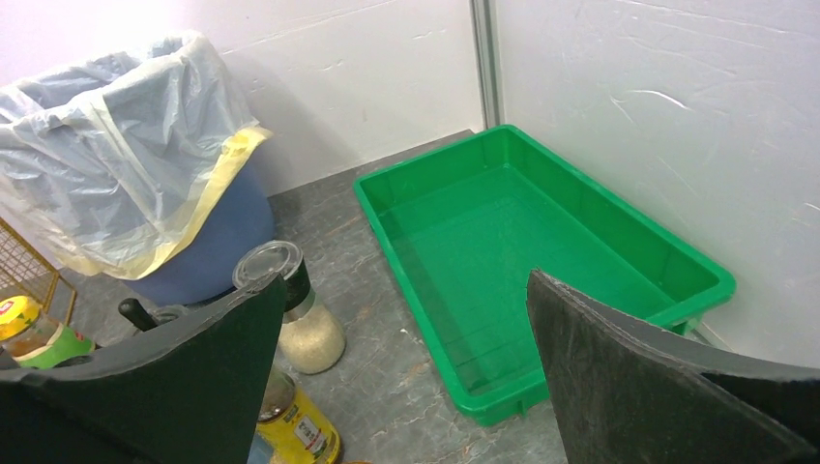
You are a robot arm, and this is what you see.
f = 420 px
Q: Moving left or right — which one takes the gripper away from the green tray located at (485, 212)?
A: left
Q: Judging by the image, which way, down or up, should the small bottle located at (311, 335) go to reach the green tray located at (485, 212)?
A: up
Q: quick one: does the small bottle located at (311, 335) have to move left or right to line up with the gripper?
A: right
Q: The small bottle located at (311, 335) stays put; if you carried the yellow bottle cap located at (18, 308) there, would you move it right or left across the image?
A: right
Q: to bring the green tray located at (485, 212) to the yellow bottle cap located at (18, 308), closer to camera or farther from camera?
A: closer
Q: The green tray located at (485, 212) won't move. To reach it, does the yellow bottle cap located at (18, 308) go up or down in the image?
A: up
